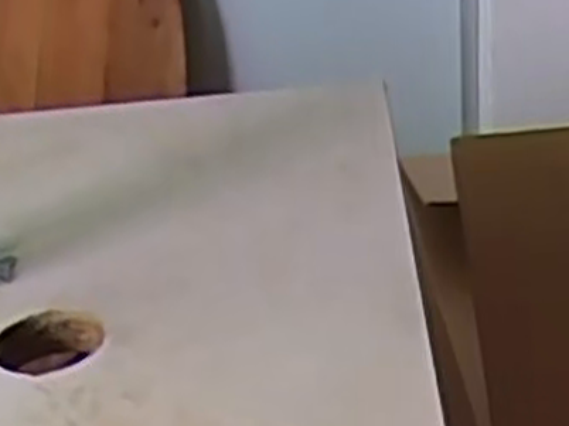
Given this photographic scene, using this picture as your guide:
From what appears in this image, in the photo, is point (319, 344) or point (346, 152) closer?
point (319, 344)

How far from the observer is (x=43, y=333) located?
595 millimetres

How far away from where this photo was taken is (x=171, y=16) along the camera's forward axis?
1511 millimetres

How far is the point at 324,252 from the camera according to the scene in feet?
2.067

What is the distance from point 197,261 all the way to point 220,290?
0.039 metres

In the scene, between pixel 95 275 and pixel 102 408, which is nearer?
pixel 102 408

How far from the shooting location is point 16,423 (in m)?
0.513

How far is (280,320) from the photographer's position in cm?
56.6

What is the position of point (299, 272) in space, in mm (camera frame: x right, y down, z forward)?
(8, 32, 607)

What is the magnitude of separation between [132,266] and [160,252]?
1.8 centimetres

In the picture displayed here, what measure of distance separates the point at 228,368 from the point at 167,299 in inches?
2.66

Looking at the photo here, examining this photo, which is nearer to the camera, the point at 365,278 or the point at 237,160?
the point at 365,278

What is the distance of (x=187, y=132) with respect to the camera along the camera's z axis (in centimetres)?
76.5

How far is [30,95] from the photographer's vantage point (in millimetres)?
1637

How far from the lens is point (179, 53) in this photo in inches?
62.42

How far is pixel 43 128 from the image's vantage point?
812mm

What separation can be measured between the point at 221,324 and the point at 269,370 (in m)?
0.043

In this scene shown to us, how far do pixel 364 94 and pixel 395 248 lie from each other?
0.808ft

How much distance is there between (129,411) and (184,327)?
0.066 metres

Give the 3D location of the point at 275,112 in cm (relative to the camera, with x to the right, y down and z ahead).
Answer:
(-0.7, -7.0, 78.9)

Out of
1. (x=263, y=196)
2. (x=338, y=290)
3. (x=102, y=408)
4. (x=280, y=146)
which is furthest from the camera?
(x=280, y=146)

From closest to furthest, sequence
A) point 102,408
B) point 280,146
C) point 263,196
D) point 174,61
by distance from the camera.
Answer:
point 102,408
point 263,196
point 280,146
point 174,61

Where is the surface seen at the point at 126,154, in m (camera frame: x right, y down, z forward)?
(-0.105, -0.039, 0.745)
